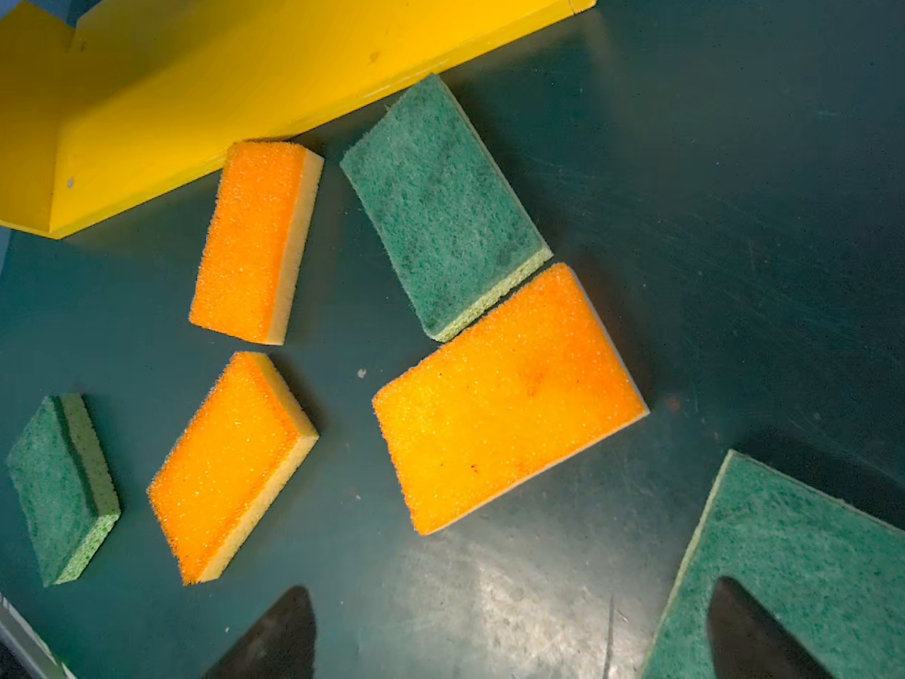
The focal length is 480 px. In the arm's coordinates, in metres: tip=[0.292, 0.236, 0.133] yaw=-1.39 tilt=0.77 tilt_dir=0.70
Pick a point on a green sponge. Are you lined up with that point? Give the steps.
Green sponge: pixel (814, 592)
Where the gripper would land, going straight down: (622, 509)
Offset right in the image: about 0.064 m
Offset up in the image: about -0.018 m
Image right, in the arm's axes = (cos(yaw), sin(yaw)) = (cos(-1.39), sin(-1.39)) = (0.180, -0.984)
Image up, in the arm's axes = (-sin(yaw), cos(yaw)) = (0.984, 0.180)
Move = offset right * image right + offset up * image up = 0.064 * (0.180, -0.984) + (-0.018) * (0.984, 0.180) = (-0.006, -0.066) m
Goal = tip + move = (0.292, 0.236) + (-0.006, -0.066) = (0.286, 0.170) m
Distance to move = sqrt((-0.006)^2 + (-0.066)^2) = 0.066 m
Lined up (within 0.02 m)? 0.066 >= 0.02, so no
